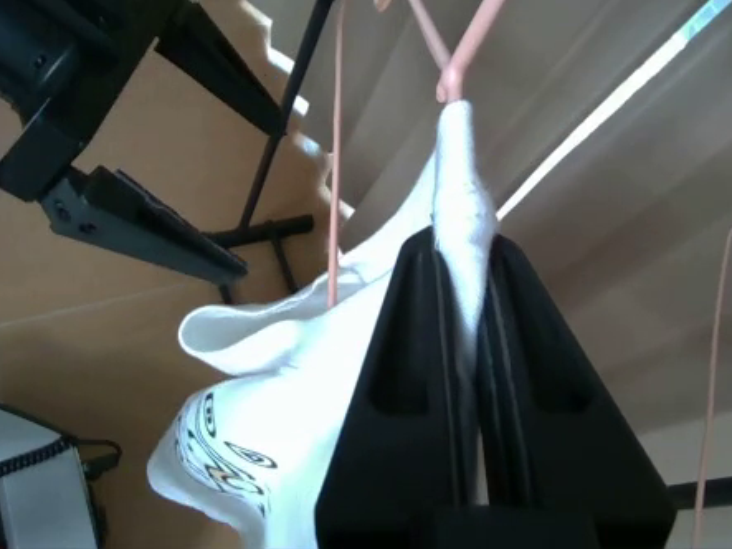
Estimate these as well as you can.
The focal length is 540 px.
Prompt: Check the photo: how much farther is the spot at (x=38, y=529) than the spot at (x=567, y=19)? A rough figure will do.
Response: The additional distance from the camera to the spot at (x=38, y=529), beyond the spot at (x=567, y=19), is 0.13 m.

Prompt: Give me the direct distance from the spot at (x=12, y=534) to the spot at (x=180, y=192). A rough figure will do.
Response: Taking depth into account, the spot at (x=12, y=534) and the spot at (x=180, y=192) are 0.81 m apart.

Prompt: Can you tell if the spot at (x=633, y=410) is more than 0.34 m away from the camera? (Y/N)
Response: Y

Prompt: Report the depth value at the spot at (x=260, y=267). A rough figure will do.
Response: From the lens, the spot at (x=260, y=267) is about 1.36 m away.

Prompt: Tell me the distance from the viewpoint to the spot at (x=308, y=146). A rough figure will do.
Response: The spot at (x=308, y=146) has a depth from the camera of 1.57 m.

